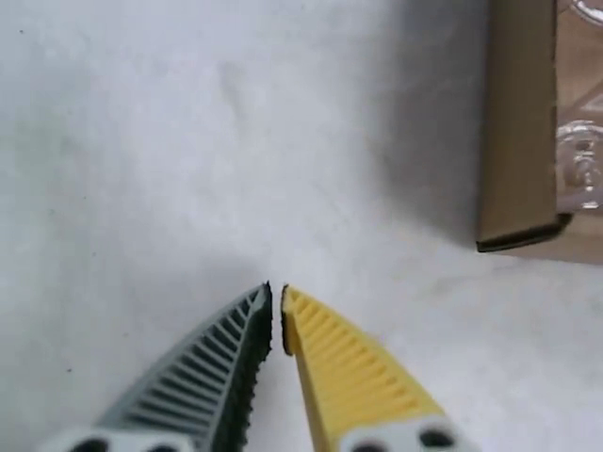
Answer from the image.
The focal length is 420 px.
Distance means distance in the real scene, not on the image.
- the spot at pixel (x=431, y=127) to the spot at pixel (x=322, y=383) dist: 3.6 inches
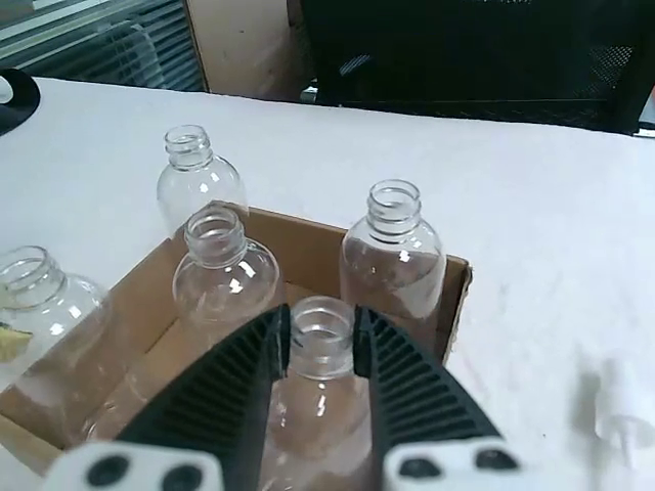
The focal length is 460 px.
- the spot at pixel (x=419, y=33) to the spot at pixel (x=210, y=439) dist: 25.8 inches
